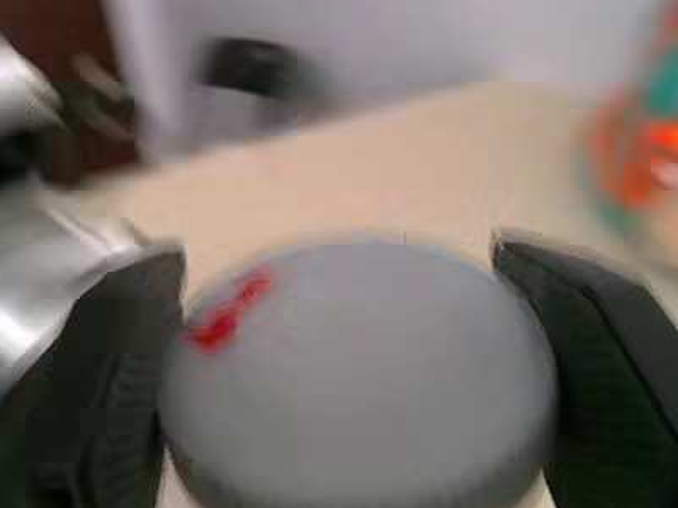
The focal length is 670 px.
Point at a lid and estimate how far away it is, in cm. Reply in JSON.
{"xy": [357, 389], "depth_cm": 7.7}
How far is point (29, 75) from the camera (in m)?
0.19
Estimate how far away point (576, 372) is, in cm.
7.4
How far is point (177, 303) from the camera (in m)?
0.10
